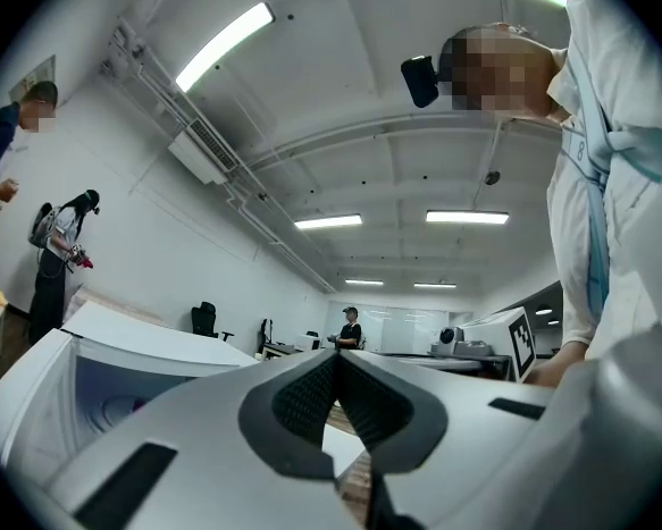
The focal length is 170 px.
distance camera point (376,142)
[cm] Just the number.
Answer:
216.4
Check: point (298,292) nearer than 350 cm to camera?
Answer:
no
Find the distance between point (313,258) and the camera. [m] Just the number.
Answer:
5.497
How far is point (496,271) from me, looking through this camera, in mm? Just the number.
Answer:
3807
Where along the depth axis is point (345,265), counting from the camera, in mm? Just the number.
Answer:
6050
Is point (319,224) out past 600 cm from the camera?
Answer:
no
